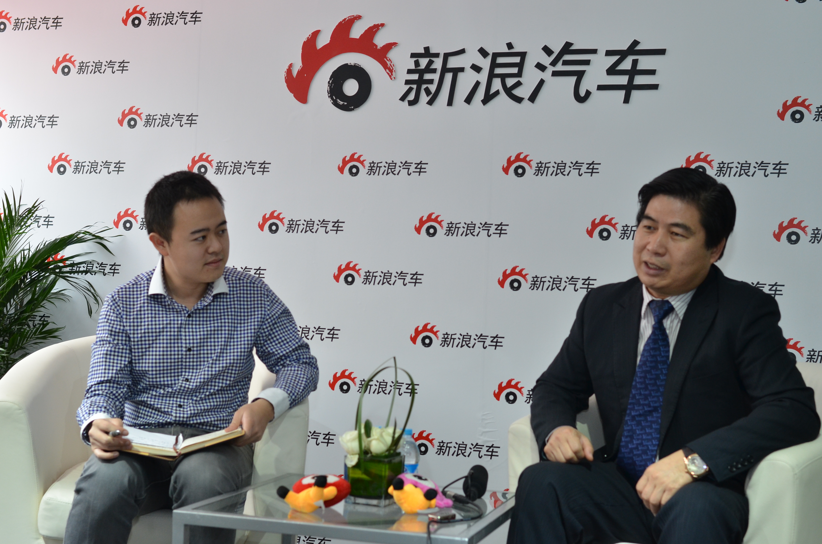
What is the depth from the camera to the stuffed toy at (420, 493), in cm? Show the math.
Opposite edges: (394, 500), (452, 501)
Physical size parallel to the image plane ≈ 12.6 cm
Size in the image = sqrt((452 - 394)^2 + (501 - 500)^2) = 58 px
Focal length ≈ 1180 px
Depth = focal length * physical size / size in the image = 1180 * 12.6 / 58 = 256.3 cm
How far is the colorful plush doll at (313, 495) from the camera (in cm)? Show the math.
Opposite edges: (285, 501), (348, 482)
Physical size parallel to the image plane ≈ 14.3 cm
Size in the image = sqrt((348 - 285)^2 + (501 - 482)^2) = 66 px
Depth = focal length * physical size / size in the image = 1180 * 14.3 / 66 = 255.7 cm
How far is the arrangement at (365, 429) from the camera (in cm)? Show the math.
Opposite edges: (393, 356), (349, 466)
Physical size parallel to the image plane ≈ 26.6 cm
Size in the image = sqrt((393 - 349)^2 + (466 - 356)^2) = 118 px
Depth = focal length * physical size / size in the image = 1180 * 26.6 / 118 = 266.0 cm
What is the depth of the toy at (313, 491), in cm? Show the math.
Opposite edges: (284, 500), (348, 482)
Physical size parallel to the image plane ≈ 14.4 cm
Size in the image = sqrt((348 - 284)^2 + (500 - 482)^2) = 66 px
Depth = focal length * physical size / size in the image = 1180 * 14.4 / 66 = 257.5 cm
